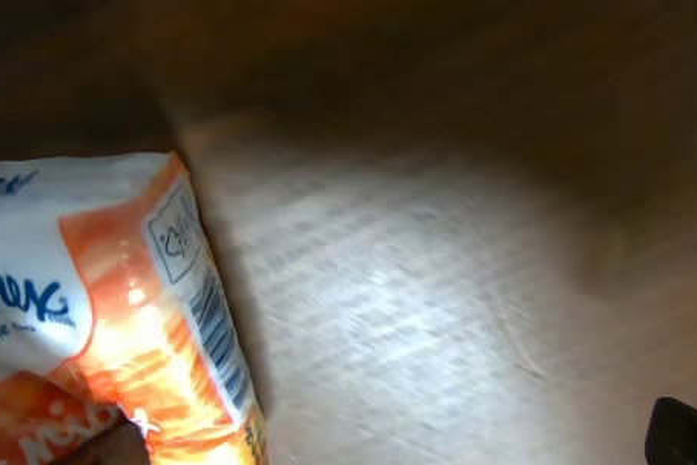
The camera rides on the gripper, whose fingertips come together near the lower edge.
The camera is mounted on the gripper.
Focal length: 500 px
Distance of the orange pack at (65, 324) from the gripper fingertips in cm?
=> 5.9 cm
